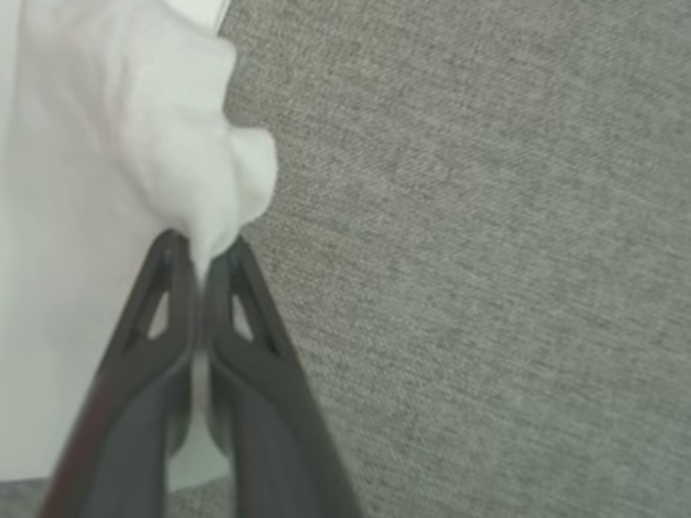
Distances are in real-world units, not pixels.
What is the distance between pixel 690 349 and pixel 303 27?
0.325 feet

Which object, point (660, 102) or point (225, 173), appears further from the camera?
point (660, 102)

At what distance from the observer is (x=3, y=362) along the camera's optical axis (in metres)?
0.13

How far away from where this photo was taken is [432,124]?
14.6cm

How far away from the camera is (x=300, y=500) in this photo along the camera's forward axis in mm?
67

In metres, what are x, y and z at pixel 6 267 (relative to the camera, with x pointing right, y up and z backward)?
(-0.065, -0.002, -0.124)

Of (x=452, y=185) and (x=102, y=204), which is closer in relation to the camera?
(x=102, y=204)

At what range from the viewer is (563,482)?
0.15 m

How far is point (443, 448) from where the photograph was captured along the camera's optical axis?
146mm

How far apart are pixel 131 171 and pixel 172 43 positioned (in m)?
0.02

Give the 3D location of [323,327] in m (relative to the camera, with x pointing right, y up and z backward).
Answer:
(-0.005, -0.013, -0.142)

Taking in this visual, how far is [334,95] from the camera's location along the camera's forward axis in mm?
142

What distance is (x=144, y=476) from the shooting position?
6.6cm

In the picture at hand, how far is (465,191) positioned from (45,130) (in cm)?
8.4

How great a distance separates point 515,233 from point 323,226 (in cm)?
3.8

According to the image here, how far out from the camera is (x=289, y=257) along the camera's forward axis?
0.460ft

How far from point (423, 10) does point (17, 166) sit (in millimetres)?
89

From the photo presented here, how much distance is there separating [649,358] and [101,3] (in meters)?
0.12

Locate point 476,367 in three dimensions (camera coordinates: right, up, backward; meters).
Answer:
(0.024, -0.021, -0.147)

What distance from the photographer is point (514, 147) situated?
149 millimetres

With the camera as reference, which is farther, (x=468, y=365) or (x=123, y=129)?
(x=468, y=365)
